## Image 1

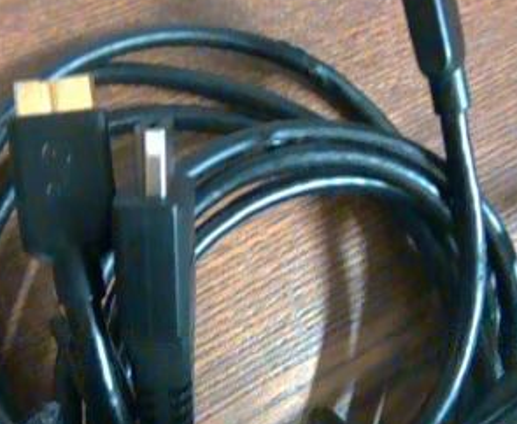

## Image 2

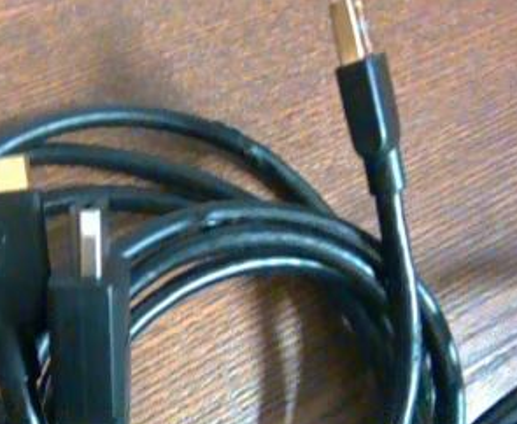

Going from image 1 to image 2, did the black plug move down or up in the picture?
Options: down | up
down
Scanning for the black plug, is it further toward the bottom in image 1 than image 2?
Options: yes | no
no
